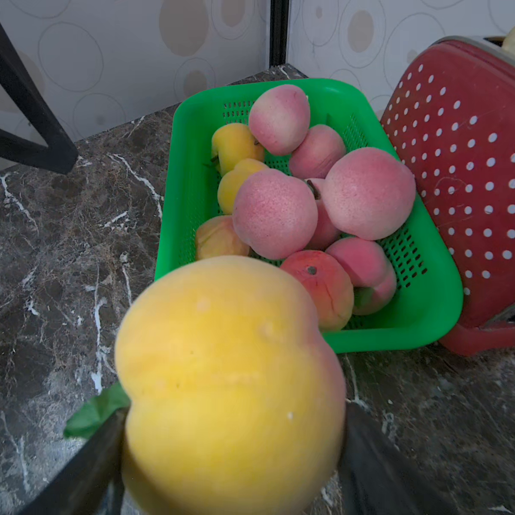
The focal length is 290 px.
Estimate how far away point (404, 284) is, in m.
0.29
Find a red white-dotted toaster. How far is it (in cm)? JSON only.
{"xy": [494, 178], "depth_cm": 22.2}
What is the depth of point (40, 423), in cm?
29.5
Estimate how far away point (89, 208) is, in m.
0.45
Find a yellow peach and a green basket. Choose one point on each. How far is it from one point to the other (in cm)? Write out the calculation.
Yellow peach: at (227, 378), depth: about 7.4 cm
Green basket: at (444, 289), depth: about 24.2 cm
Offset in the image plane: about 17.7 cm
Depth offset = 24.2 - 7.4 = 16.8 cm
Total distance = sqrt(offset in the image plane^2 + depth offset^2) = sqrt(17.7^2 + 16.8^2) = 24.4 cm
